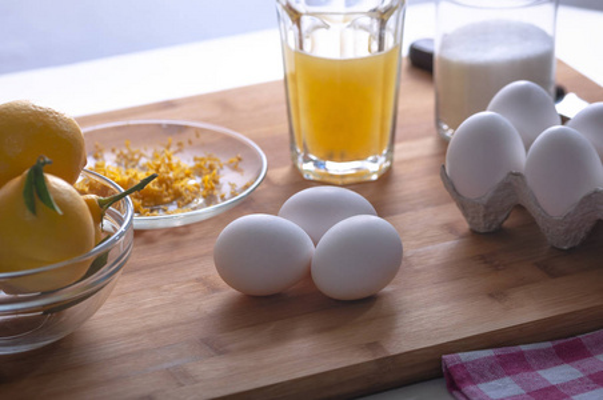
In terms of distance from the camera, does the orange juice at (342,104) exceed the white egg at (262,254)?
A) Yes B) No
A
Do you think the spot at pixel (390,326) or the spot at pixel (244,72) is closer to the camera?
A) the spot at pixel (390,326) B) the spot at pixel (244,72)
A
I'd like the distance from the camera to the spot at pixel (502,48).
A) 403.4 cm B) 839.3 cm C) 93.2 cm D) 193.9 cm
C
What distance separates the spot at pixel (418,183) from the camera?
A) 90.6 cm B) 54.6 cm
A
